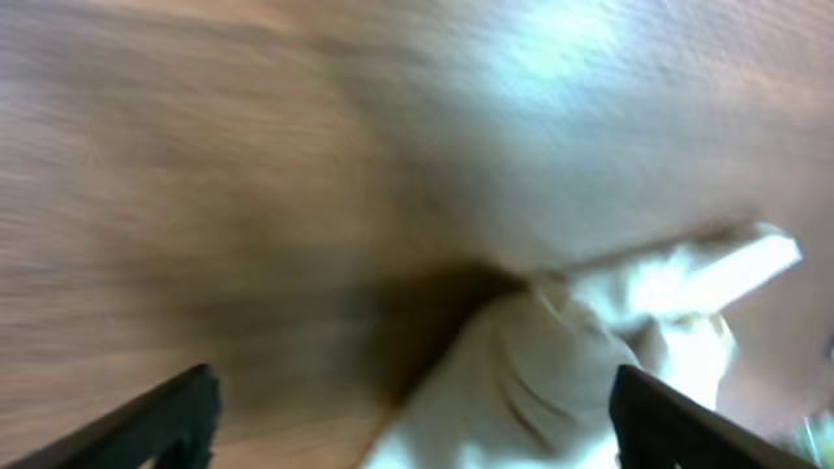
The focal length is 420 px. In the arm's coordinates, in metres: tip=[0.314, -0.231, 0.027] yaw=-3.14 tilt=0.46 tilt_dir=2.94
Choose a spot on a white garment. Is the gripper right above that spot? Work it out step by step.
White garment: pixel (504, 411)
Going straight down, the gripper lands at: (357, 287)
Error right in the picture ~ 0.035 m
Error up in the picture ~ -0.037 m
Picture right, in the arm's axes = (cos(yaw), sin(yaw)) = (cos(-3.14), sin(-3.14)) = (-1.000, -0.002)
Picture up, in the arm's axes = (-sin(yaw), cos(yaw)) = (0.002, -1.000)
Move = error right * picture right + error up * picture up = 0.035 * (-1.000, -0.002) + (-0.037) * (0.002, -1.000) = (-0.035, 0.037) m
Goal = tip + move = (0.314, -0.231) + (-0.035, 0.037) = (0.279, -0.194) m
Distance to move = sqrt((-0.035)**2 + 0.037**2) = 0.051 m
Lined up (within 0.02 m)? 0.051 >= 0.02, so no
